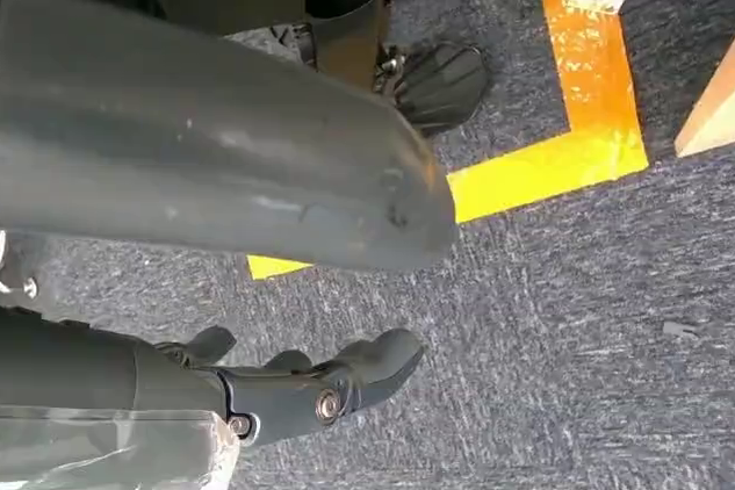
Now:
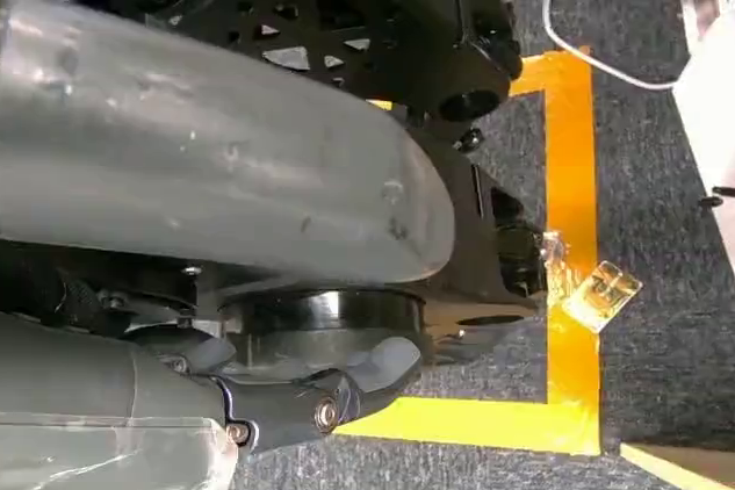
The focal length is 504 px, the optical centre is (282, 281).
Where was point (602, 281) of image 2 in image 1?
out of view
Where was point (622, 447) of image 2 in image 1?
[676, 142]
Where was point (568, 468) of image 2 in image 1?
[614, 197]
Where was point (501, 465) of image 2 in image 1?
[532, 223]
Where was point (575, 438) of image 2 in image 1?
[614, 159]
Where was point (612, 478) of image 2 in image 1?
[672, 189]
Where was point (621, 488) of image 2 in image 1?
[686, 196]
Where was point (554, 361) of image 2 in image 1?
[568, 77]
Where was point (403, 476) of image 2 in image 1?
[429, 274]
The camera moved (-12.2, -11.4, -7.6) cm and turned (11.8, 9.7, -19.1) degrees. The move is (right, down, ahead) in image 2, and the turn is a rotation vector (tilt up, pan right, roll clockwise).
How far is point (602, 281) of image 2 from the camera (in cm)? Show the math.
Match in image 1: out of view, so can't triangulate
Depth ≈ 66.0 cm
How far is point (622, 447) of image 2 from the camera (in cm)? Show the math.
Match in image 1: (676, 142)
Lens distortion: small
Corrected for the turn = (676, 142) rotated by (-11.8, -9.7, 19.1) degrees = (556, 363)
Shift in y = 363 - 447 = -84 px
Pixels from centre = 363 - 281 = 82 px
Depth = (focal length × move down - pixels from centre × move ahead) / shift = (504 × (-11.4) - 82 × (-7.6)) / (-84) = (-5745.6 - (-623.2)) / (-84) = -5122.4 / (-84) = 61.0 cm
